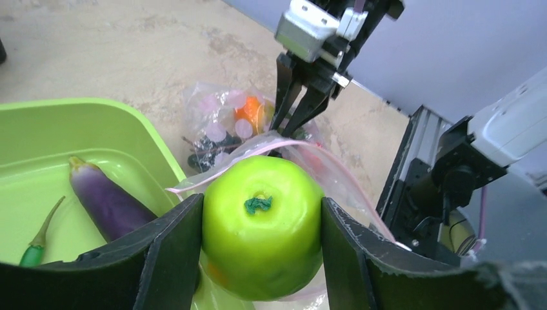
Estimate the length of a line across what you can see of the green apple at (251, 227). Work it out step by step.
Actual size ≈ 5.6 cm
Edges: (202, 227), (319, 229)
Size in the image = √((319 − 202)² + (229 − 227)²) = 117 px
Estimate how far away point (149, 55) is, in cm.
47.8
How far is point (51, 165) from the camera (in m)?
0.312
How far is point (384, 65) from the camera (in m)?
0.643
